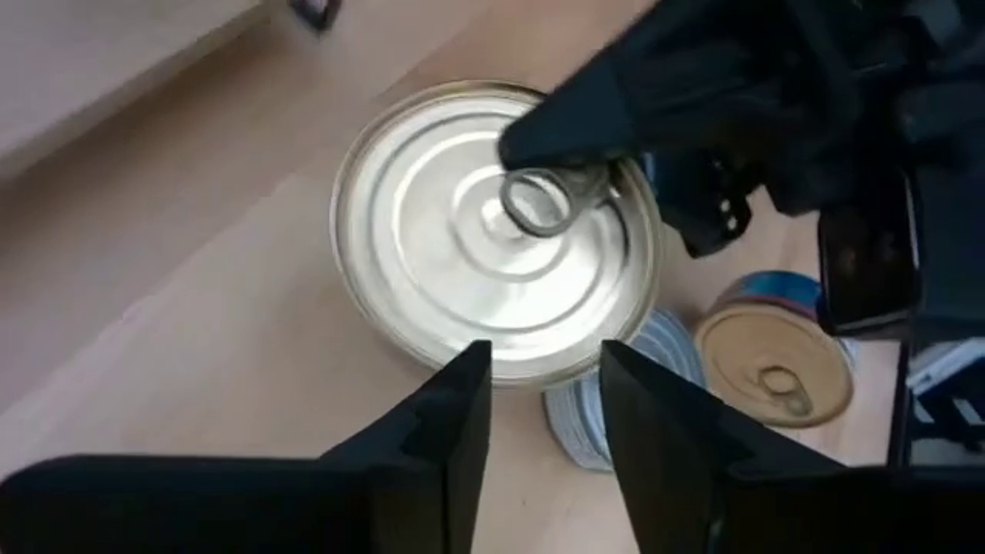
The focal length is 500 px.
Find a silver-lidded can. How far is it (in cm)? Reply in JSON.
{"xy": [456, 282], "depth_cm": 12.4}
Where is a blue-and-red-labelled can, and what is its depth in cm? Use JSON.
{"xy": [777, 367], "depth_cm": 27.7}
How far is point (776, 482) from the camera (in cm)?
5.0
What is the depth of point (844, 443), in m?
0.384
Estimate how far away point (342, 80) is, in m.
0.227
